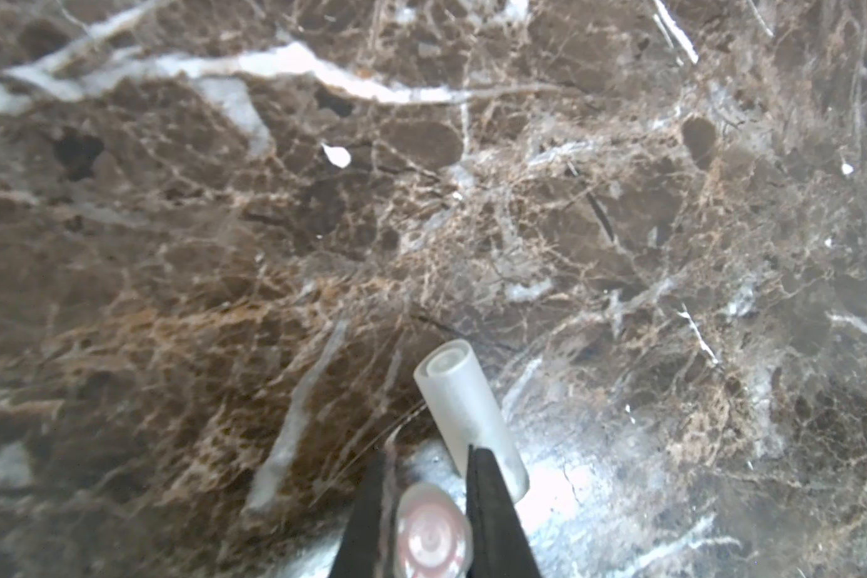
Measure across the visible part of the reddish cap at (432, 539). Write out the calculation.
True size ≈ 1.2 cm
Edges: (396, 539), (471, 539)
Size in pixels = 471 − 396 = 75 px
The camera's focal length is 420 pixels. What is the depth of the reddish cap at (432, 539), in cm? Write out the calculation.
Depth = focal length × true size / size in pixels = 420 × 1.2 / 75 = 6.7 cm
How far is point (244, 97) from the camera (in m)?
0.092
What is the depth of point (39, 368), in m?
0.079
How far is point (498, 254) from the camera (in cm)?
11.4
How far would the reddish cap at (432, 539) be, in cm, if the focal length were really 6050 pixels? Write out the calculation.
Depth = focal length × true size / size in pixels = 6050 × 1.2 / 75 = 96.8 cm
